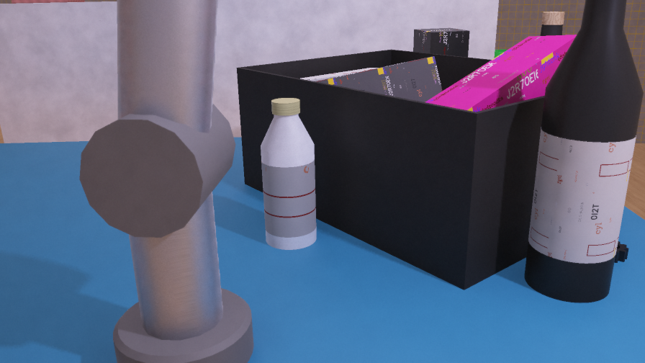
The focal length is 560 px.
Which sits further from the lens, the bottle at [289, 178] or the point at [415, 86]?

the point at [415, 86]

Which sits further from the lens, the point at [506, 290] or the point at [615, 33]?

the point at [506, 290]

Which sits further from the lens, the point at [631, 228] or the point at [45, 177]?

the point at [45, 177]

